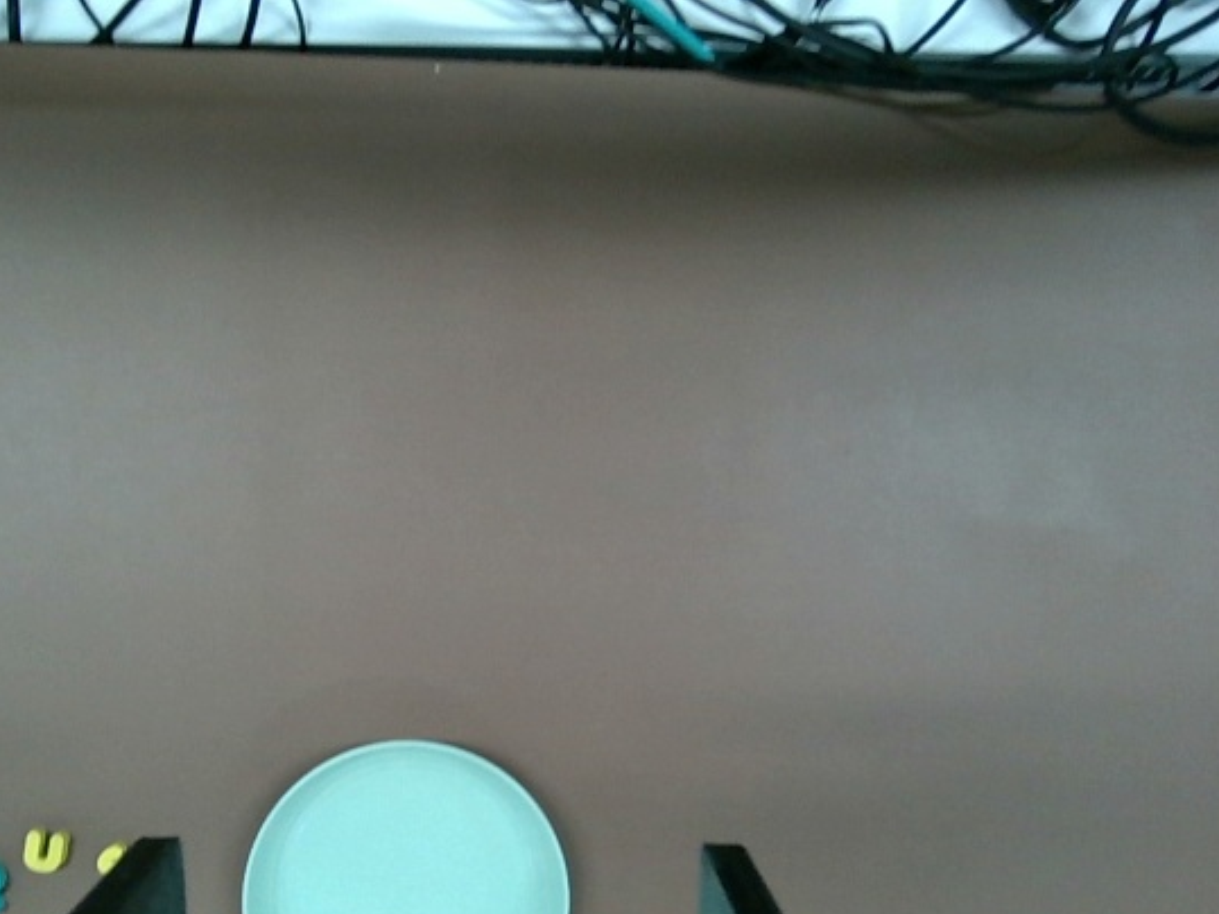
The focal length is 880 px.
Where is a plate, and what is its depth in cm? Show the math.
Pixel: (403, 892)
Edge pixels: (243, 902), (568, 902)
Size in pixels = 568 − 243 = 325 px
True size ≈ 19.8 cm
Distance = focal length × true size / size in pixels = 880 × 19.8 / 325 = 53.6 cm
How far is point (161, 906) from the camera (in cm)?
14.1
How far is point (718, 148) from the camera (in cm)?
56.1
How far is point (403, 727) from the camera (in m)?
0.553
